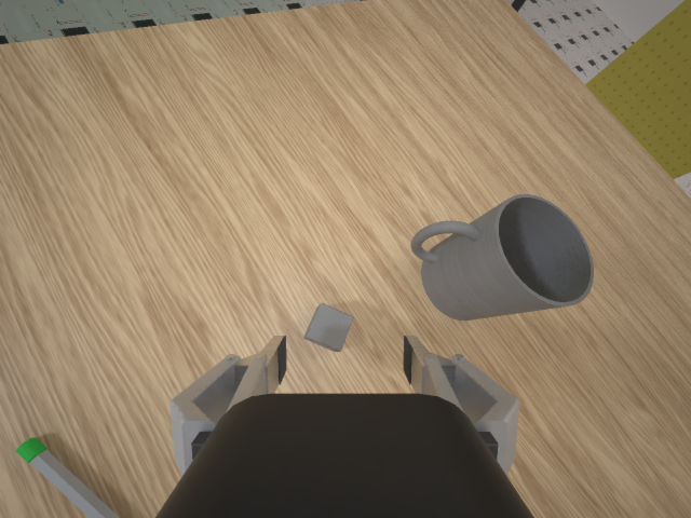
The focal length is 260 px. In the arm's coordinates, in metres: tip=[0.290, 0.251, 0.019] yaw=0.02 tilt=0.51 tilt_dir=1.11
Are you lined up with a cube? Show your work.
Cube: at (328, 327)
Where the gripper would land: (326, 351)
Error right in the image ~ -0.005 m
Error up in the image ~ 0.018 m
Image right, in the arm's axes = (cos(yaw), sin(yaw)) = (cos(0.02), sin(0.02)) = (1.000, 0.020)
Image up, in the arm's axes = (-sin(yaw), cos(yaw)) = (-0.020, 1.000)
Move = error right * image right + error up * image up = -0.005 * (1.000, 0.020) + 0.018 * (-0.020, 1.000) = (-0.005, 0.018) m
Target = tip + move = (0.290, 0.251) + (-0.005, 0.018) = (0.285, 0.269) m
Length of the move = sqrt((-0.005)**2 + 0.018**2) = 0.019 m
Lined up (within 0.02 m)? 0.019 < 0.02, so yes
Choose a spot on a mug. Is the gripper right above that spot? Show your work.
Mug: at (484, 268)
Where the gripper would land: (326, 351)
Error right in the image ~ 0.103 m
Error up in the image ~ 0.061 m
Image right, in the arm's axes = (cos(yaw), sin(yaw)) = (cos(0.02), sin(0.02)) = (1.000, 0.020)
Image up, in the arm's axes = (-sin(yaw), cos(yaw)) = (-0.020, 1.000)
Move = error right * image right + error up * image up = 0.103 * (1.000, 0.020) + 0.061 * (-0.020, 1.000) = (0.102, 0.063) m
Target = tip + move = (0.290, 0.251) + (0.102, 0.063) = (0.392, 0.314) m
Length of the move = sqrt(0.102**2 + 0.063**2) = 0.120 m
Lined up (within 0.02 m)? 0.120 >= 0.02, so no
